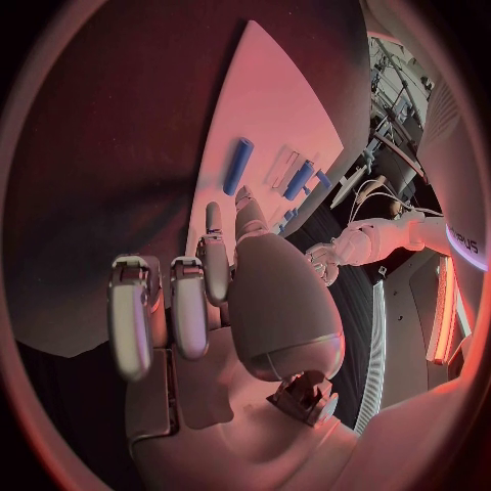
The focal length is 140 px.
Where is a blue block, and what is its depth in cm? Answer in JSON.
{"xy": [299, 181], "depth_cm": 20.1}
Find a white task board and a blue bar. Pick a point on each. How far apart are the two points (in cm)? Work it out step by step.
White task board: pixel (270, 102), depth ≈ 10.1 cm
Blue bar: pixel (238, 167), depth ≈ 12.2 cm
Offset in the image plane ≈ 5.6 cm
Depth offset = 12.2 - 10.1 = 2.1 cm
Straight-line distance = √(offset in the image plane² + depth offset²) = √(5.6² + 2.1²) = 6.0 cm
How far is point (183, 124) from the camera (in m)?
0.08
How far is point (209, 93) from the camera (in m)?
0.07
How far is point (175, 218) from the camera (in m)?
0.14
